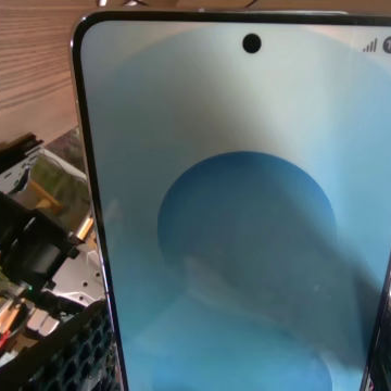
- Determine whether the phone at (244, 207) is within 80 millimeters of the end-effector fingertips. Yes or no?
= Yes
